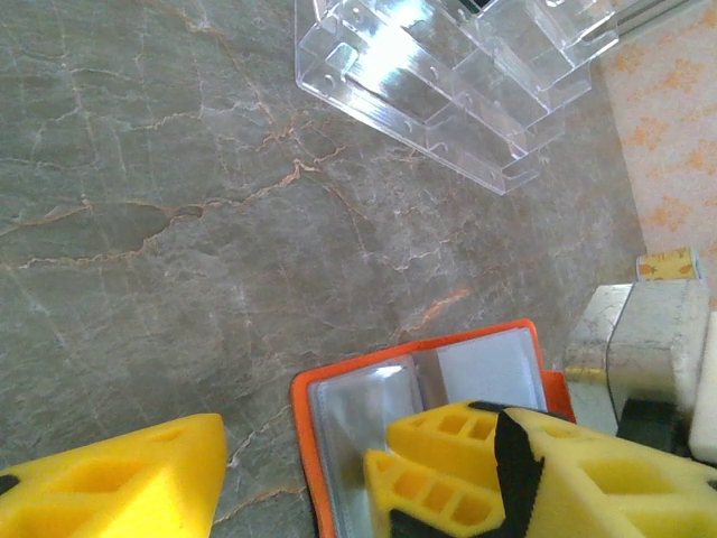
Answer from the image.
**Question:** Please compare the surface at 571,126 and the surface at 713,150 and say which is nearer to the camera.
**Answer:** The surface at 571,126.

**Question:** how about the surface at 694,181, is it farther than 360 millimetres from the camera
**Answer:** Yes.

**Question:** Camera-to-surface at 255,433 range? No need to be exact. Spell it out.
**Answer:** One hundred fifty-five millimetres.

